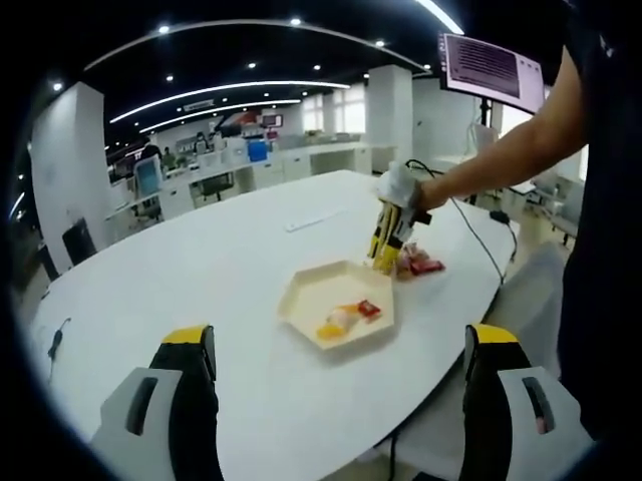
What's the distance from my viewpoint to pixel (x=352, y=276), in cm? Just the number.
45.7
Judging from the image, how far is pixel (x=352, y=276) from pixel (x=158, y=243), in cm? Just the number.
80.0
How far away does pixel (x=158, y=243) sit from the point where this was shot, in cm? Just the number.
65.4
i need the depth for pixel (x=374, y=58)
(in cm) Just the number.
332.9
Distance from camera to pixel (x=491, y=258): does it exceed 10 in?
Yes
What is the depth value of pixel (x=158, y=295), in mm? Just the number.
399
